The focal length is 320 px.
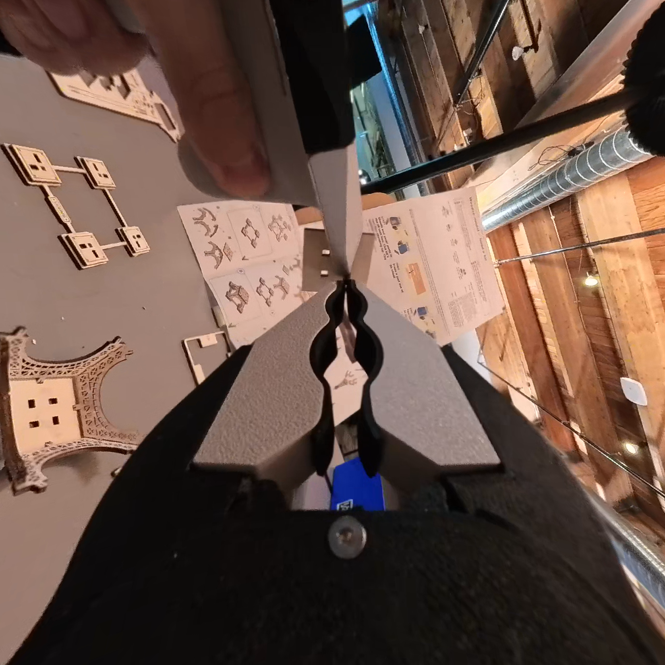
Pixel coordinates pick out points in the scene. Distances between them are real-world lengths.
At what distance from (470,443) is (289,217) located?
467 mm

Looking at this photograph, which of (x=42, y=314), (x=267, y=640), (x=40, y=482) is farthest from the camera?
(x=42, y=314)

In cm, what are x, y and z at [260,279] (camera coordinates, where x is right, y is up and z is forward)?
(-9.8, 7.4, 44.2)

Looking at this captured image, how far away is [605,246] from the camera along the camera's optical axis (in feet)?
9.49

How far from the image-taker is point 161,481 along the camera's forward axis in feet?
0.21

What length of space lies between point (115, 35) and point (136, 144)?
12.84 inches

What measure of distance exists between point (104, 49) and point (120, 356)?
0.573 feet

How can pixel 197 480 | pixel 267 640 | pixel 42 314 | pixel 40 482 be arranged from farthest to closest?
pixel 42 314, pixel 40 482, pixel 197 480, pixel 267 640

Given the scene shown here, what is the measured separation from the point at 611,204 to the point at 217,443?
3990mm

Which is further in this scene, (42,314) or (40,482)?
(42,314)

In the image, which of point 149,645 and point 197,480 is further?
point 197,480

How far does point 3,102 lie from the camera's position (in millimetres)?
214

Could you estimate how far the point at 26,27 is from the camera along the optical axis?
82mm

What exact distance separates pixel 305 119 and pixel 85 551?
4.11 inches

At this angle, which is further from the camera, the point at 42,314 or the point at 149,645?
the point at 42,314

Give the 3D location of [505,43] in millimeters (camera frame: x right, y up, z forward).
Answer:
(2144, 3581, 3647)

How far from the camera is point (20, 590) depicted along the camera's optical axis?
0.16 meters

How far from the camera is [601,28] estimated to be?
2456 mm

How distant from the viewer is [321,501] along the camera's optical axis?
0.56m

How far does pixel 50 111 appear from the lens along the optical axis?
248 mm

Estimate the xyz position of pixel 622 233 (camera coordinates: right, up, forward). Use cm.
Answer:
(273.4, 94.0, 283.3)

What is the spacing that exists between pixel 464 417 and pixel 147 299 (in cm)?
29.9

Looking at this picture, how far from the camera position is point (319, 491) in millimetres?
574
